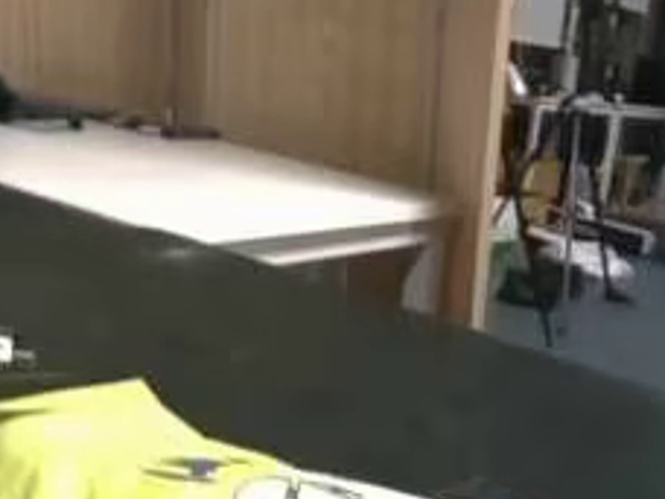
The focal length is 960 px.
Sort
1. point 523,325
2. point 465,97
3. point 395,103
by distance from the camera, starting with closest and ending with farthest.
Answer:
point 465,97, point 395,103, point 523,325

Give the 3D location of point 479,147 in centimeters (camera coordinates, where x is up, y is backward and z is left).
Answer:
(14.5, -139.0, -21.3)

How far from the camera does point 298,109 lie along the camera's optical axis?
1907mm

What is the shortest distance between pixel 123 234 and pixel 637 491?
62.4 cm

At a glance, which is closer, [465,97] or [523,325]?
[465,97]

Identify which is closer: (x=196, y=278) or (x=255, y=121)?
(x=196, y=278)

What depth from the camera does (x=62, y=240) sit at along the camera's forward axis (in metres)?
0.96

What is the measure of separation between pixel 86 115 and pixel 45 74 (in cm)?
26.9

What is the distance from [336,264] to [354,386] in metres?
0.77

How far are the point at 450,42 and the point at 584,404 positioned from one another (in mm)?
1166

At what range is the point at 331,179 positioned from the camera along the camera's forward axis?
1.54m

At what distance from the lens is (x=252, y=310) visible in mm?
789

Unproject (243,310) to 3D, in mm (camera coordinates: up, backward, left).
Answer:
(-50, -787, 67)

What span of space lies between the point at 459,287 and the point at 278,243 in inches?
13.69

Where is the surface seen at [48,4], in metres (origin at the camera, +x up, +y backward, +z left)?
(0.461, -2.058, 0.530)

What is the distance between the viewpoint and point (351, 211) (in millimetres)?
1321

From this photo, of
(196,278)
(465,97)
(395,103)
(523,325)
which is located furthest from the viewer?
(523,325)

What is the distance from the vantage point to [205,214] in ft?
3.87

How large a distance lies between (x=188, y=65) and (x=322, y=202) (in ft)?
2.48

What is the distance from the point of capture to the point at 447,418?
594 mm

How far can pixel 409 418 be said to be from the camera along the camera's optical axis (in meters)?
0.59

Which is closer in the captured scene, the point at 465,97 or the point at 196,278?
the point at 196,278

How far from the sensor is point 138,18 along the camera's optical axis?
202.8 cm
